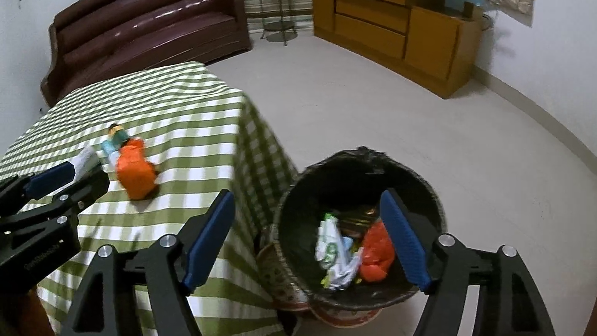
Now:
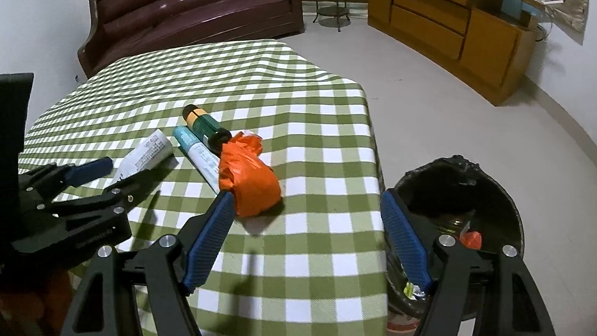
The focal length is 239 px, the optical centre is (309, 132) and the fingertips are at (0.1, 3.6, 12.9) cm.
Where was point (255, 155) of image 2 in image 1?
[138, 153]
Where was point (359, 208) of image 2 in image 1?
[209, 189]
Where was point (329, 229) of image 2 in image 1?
[182, 205]
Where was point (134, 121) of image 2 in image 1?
[79, 142]
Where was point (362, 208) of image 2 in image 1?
[211, 190]
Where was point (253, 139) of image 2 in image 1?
[138, 142]
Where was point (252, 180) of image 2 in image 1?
[130, 169]
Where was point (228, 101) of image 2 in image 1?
[141, 118]
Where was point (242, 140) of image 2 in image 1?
[133, 143]
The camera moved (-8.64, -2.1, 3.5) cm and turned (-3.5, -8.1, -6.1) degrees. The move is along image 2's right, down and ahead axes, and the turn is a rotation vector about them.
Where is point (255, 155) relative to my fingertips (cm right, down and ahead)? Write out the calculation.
Same point in image 1: (138, 153)
Lens distortion: too large to triangulate
Estimated depth ≈ 14.5 cm
Right of the camera = (x − centre x) × depth ÷ focal length = (255 − 309) × 14.5 ÷ 239 = -3.3 cm
Down from the camera = (y − centre y) × depth ÷ focal length = (155 − 132) × 14.5 ÷ 239 = 1.4 cm
From the fingertips = (right, down, depth) − fingertips = (-3.3, 1.4, 14.5) − (0.1, 3.6, 12.9) = (-3.4, -2.2, 1.6) cm
If I closed now, would that point be between the fingertips? no
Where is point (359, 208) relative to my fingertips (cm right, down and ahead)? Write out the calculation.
Same point in image 1: (209, 189)
Lens distortion: too large to triangulate
Estimated depth ≈ 13.9 cm
Right of the camera ≈ 3.0 cm
Down from the camera ≈ 4.7 cm
From the fingertips = (right, down, depth) − fingertips = (3.0, 4.7, 13.9) − (0.1, 3.6, 12.9) = (2.9, 1.1, 1.0) cm
If I closed now, would that point be between the fingertips? maybe
